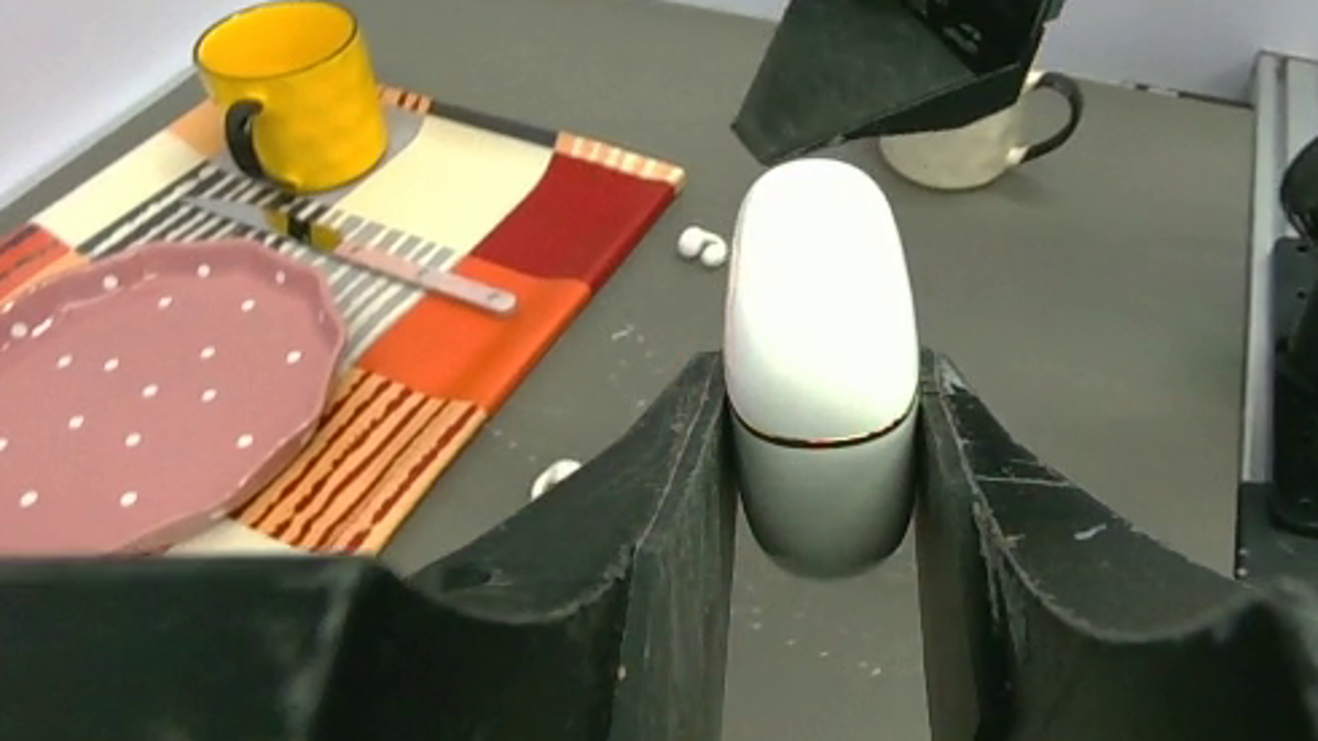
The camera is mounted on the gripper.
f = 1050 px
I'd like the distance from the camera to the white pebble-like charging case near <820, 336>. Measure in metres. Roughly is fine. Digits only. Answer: 0.11
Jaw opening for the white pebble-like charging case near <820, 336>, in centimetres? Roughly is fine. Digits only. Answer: 2
